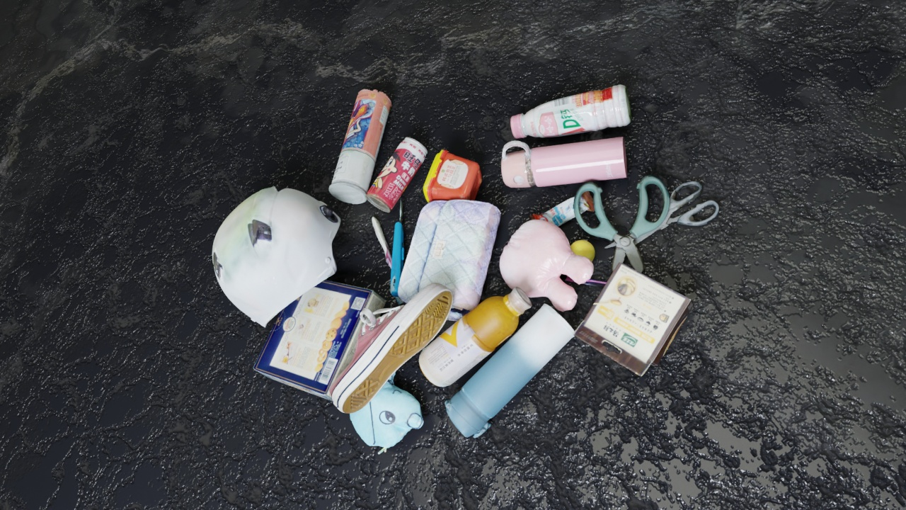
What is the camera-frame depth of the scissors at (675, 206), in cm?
98.5
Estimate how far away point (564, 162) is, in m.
1.018
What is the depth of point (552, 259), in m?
0.960
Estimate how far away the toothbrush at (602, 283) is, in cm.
96.9
